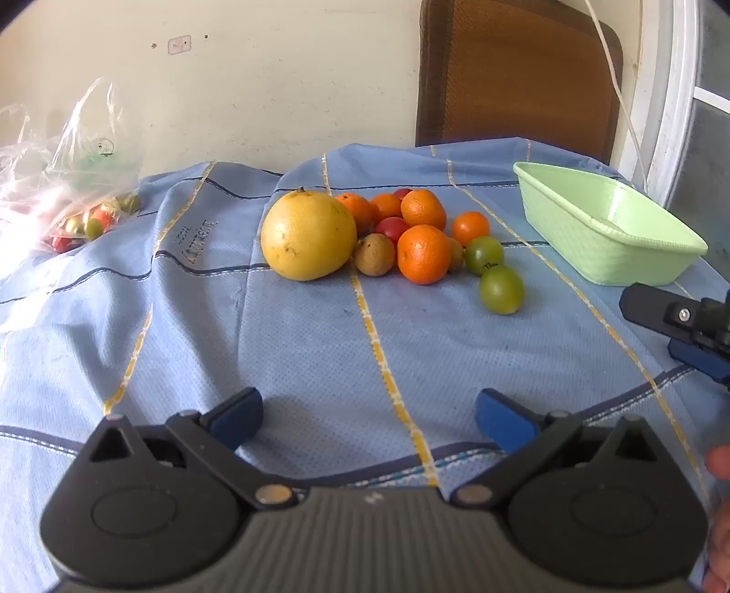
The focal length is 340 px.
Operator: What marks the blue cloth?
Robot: yellow and dark lines
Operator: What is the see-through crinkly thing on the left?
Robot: a plastic bag
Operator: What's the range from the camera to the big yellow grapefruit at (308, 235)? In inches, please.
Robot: 7.6 in
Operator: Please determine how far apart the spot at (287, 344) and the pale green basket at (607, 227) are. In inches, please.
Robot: 8.4 in
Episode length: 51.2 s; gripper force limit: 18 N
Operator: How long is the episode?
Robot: The episode is 51.2 s long.
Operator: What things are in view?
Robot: fruits, a green basket, a plastic bag, a blue cloth, a brown board, gripper parts
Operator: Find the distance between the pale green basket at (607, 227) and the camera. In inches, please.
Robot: 7.2 in
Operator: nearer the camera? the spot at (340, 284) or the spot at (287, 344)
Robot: The spot at (287, 344)
